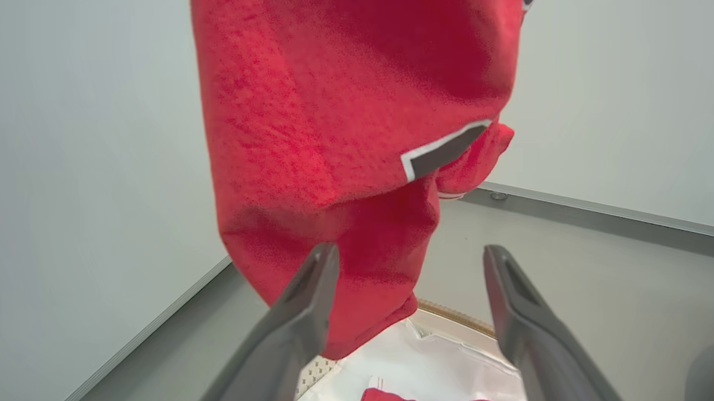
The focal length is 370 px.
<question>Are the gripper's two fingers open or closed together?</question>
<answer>The gripper's fingers are open, with a gap between them.</answer>
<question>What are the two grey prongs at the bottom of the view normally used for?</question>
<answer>Gripping and picking up objects</answer>
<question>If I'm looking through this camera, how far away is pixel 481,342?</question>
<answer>Seen from the camera, pixel 481,342 lies at a depth of 39.2 cm.</answer>
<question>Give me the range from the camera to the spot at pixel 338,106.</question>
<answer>The spot at pixel 338,106 sits 11.2 cm from the camera.</answer>
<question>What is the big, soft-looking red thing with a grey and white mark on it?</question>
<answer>It is a piece of red fabric.</answer>
